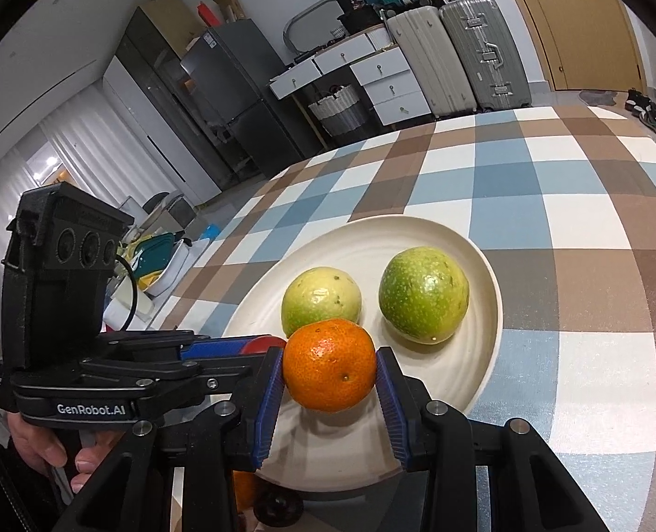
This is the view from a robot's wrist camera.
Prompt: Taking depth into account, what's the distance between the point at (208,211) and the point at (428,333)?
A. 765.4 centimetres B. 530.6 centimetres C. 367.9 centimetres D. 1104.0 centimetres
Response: C

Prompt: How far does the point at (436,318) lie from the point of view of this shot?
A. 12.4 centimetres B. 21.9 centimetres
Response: A

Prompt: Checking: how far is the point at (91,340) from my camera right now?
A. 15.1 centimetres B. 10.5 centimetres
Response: B

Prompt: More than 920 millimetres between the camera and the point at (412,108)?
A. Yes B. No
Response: A

